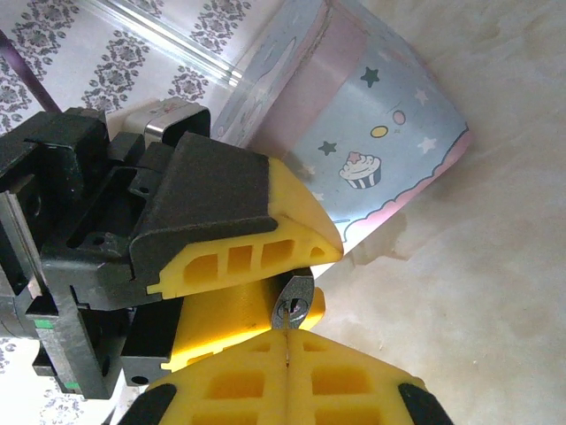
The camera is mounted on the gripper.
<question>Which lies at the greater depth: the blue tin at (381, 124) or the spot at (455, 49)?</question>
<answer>spot at (455, 49)</answer>
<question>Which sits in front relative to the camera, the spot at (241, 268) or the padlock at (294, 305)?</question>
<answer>spot at (241, 268)</answer>
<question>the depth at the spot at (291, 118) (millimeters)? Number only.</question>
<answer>128</answer>
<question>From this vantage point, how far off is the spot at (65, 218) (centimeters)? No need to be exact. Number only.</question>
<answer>10</answer>
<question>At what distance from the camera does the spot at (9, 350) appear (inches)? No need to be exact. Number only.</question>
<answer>22</answer>
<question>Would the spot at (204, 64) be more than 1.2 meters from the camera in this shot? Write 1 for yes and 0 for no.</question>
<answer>0</answer>
